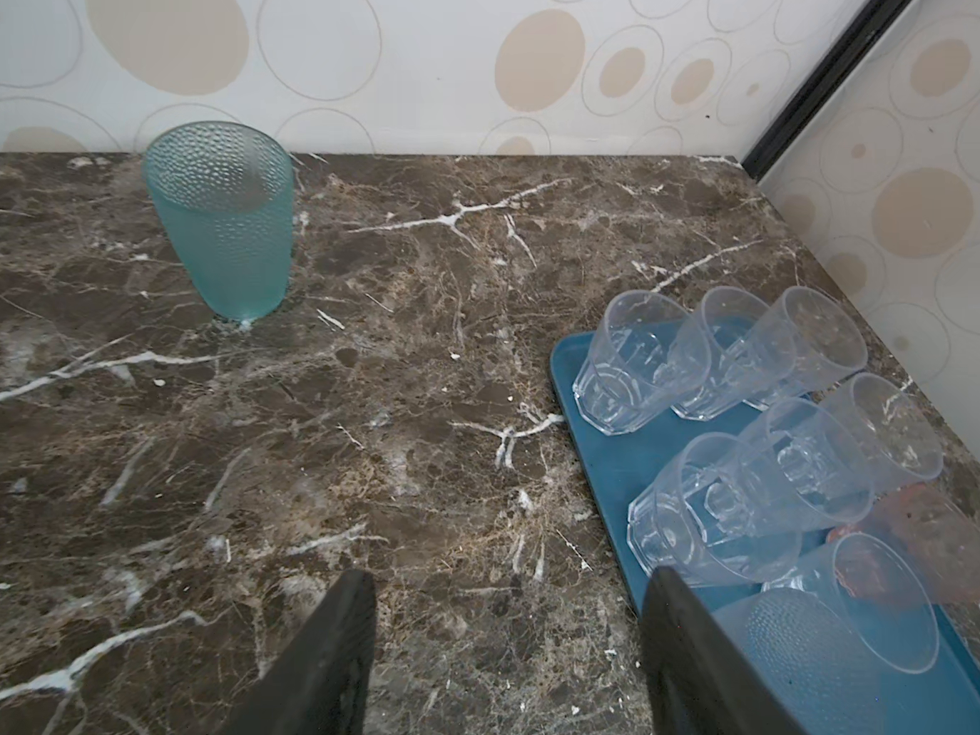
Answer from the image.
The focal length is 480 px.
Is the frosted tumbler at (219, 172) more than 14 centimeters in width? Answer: no
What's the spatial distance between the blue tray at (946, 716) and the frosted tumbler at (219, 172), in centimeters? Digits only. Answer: 63.6
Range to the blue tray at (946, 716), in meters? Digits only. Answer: 0.356
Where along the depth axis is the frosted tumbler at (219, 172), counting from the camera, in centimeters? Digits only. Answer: 31.9
